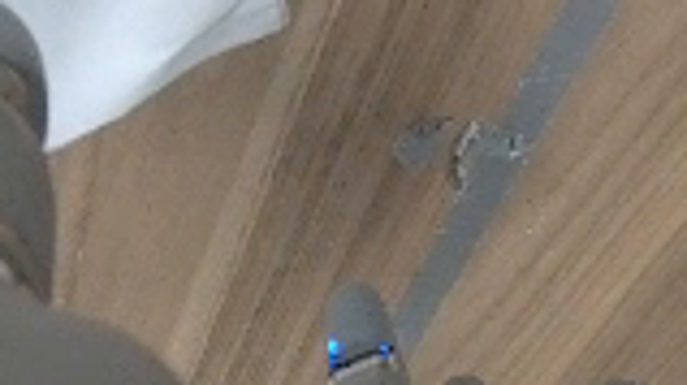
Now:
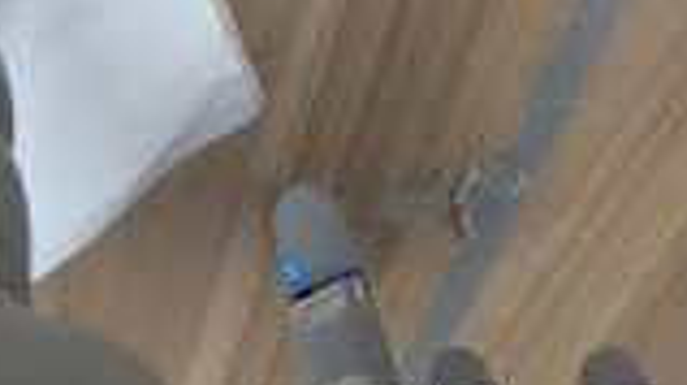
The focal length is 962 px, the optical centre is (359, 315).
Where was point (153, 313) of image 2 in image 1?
[173, 198]
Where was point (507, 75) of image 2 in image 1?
[511, 40]
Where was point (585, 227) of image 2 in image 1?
[579, 210]
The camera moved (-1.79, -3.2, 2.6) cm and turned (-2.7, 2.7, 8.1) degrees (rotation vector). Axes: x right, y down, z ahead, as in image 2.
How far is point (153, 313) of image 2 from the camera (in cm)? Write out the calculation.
Same point in image 1: (173, 198)
Lens distortion: small, but non-square pixels can throw off triangulation
Estimated depth ≈ 22.9 cm
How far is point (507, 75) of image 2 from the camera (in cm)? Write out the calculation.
Same point in image 1: (511, 40)
Lens distortion: small, but non-square pixels can throw off triangulation
Estimated depth ≈ 23.4 cm
